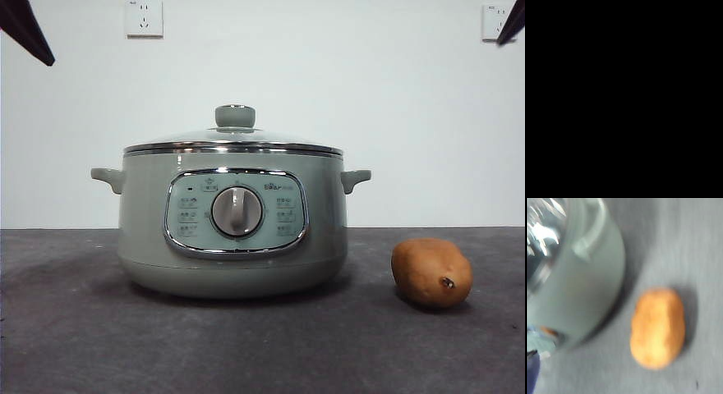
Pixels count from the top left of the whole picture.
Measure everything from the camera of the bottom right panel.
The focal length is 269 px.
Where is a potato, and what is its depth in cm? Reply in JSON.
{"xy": [658, 327], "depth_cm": 28.6}
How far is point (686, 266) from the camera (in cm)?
35.1
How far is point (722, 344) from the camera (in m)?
0.300
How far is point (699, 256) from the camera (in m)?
0.347
